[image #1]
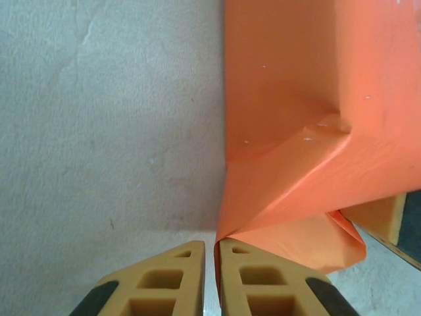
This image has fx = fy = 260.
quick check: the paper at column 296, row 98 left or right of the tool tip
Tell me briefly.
My answer: right.
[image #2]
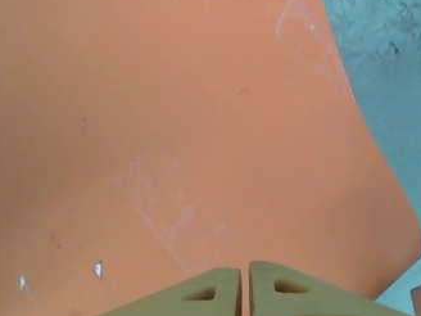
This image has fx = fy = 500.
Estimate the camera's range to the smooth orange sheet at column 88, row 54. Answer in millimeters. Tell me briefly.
196 millimeters.
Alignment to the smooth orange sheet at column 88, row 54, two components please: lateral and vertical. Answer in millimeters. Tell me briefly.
60 millimeters left and 3 millimeters up, then it's aligned.
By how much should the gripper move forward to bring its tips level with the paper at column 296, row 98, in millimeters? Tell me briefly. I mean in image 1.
Roughly 23 millimeters.
